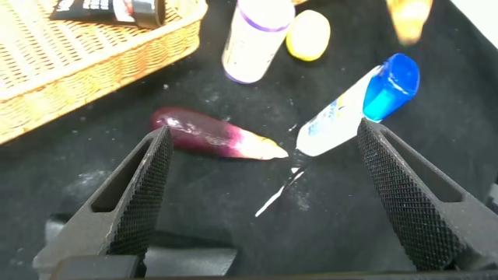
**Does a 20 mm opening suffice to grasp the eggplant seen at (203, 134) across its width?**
No

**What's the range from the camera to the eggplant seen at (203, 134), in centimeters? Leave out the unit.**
28.1

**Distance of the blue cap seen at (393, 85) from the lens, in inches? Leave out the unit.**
8.2

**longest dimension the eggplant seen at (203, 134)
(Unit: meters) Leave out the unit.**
0.155

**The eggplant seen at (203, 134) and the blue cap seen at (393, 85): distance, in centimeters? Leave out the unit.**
18.9

